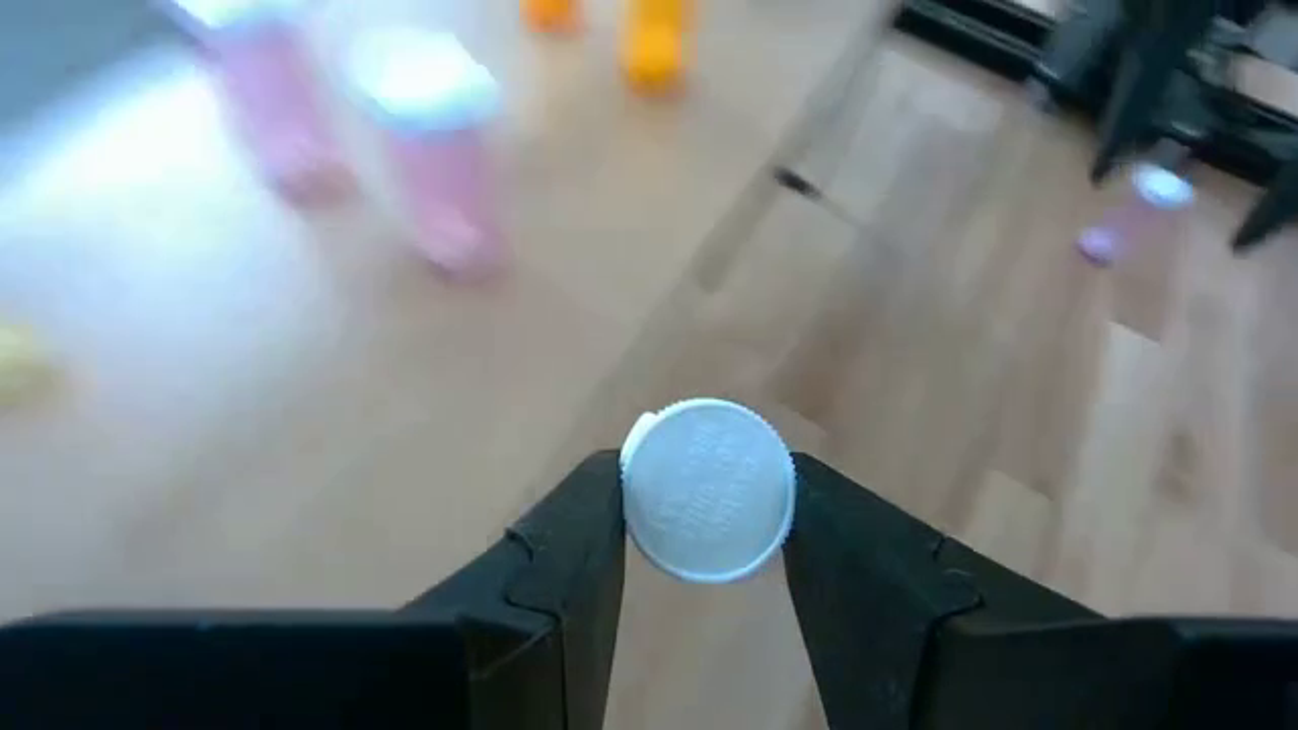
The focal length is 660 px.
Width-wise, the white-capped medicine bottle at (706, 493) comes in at 0.025 m.
